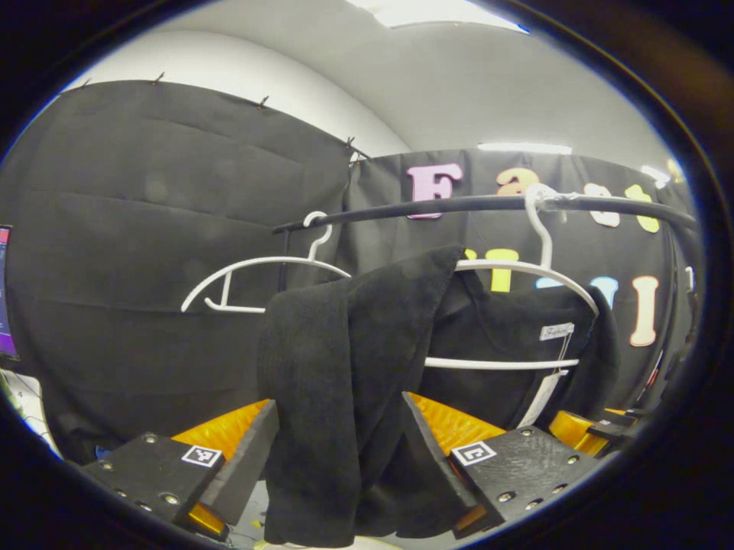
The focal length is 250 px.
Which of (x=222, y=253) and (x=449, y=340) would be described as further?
(x=222, y=253)

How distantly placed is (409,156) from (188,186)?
1.136 m

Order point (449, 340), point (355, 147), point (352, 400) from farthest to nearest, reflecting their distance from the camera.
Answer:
point (355, 147) > point (449, 340) > point (352, 400)

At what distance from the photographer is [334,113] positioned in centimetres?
197.6

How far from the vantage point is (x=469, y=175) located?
1077mm

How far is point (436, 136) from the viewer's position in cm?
276.1

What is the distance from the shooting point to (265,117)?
0.914 m

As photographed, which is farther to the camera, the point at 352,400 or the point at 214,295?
the point at 214,295

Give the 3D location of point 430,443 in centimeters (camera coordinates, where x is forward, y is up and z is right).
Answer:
(8.6, -8.9, 3.3)

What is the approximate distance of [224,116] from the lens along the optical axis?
740 mm

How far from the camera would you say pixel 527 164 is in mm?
935

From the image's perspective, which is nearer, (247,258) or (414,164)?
(247,258)

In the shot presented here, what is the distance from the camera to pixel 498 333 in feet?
0.693

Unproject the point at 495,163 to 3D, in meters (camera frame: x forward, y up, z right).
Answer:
(1.023, 0.649, 0.693)

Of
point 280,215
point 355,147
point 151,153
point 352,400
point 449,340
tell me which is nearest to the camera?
point 352,400

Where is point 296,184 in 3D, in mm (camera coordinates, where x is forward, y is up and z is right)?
(1046, 490, -324)

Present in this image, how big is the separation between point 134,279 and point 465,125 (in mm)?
3485

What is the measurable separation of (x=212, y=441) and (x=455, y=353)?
0.672 feet

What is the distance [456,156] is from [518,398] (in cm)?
131.1

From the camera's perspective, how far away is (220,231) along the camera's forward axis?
29.94 inches

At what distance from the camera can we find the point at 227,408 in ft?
2.349

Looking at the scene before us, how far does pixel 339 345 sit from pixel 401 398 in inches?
2.41

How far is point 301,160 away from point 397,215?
1.010m
